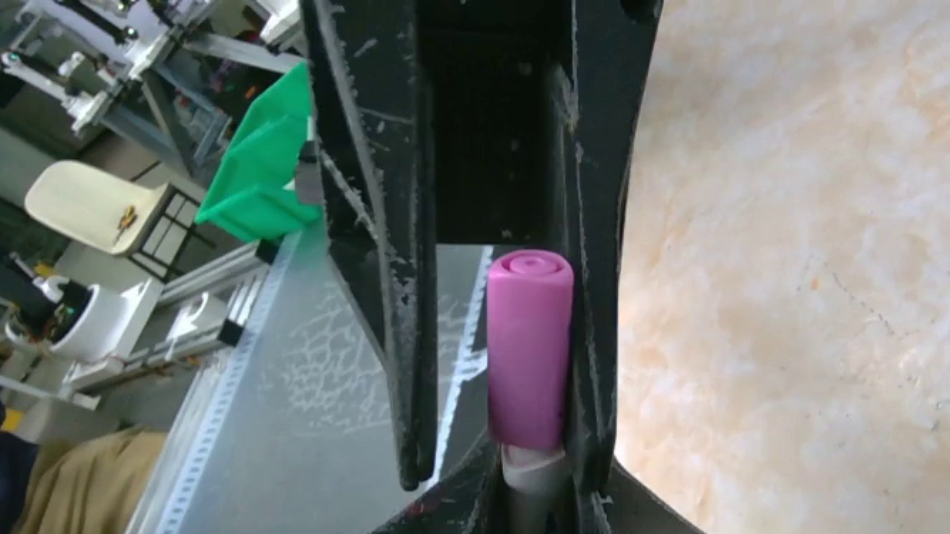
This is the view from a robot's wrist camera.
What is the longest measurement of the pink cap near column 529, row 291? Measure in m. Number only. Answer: 0.03
